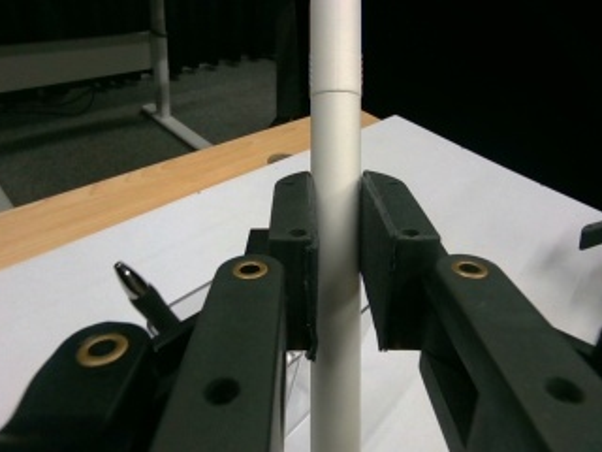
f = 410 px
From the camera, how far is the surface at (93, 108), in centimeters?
around 193.2 cm
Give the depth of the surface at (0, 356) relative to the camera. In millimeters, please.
around 268 mm
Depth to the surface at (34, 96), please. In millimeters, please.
around 1856 mm
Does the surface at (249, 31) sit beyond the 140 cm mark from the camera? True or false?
true
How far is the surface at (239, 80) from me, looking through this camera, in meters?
around 2.523 m
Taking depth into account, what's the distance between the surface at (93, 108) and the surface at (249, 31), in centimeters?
around 121.6 cm
